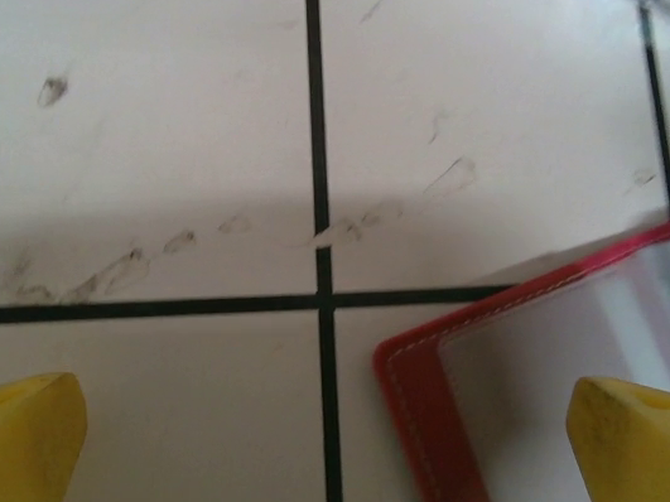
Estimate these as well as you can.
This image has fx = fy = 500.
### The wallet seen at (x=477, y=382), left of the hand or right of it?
right

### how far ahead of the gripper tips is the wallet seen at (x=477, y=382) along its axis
about 2.0 centimeters

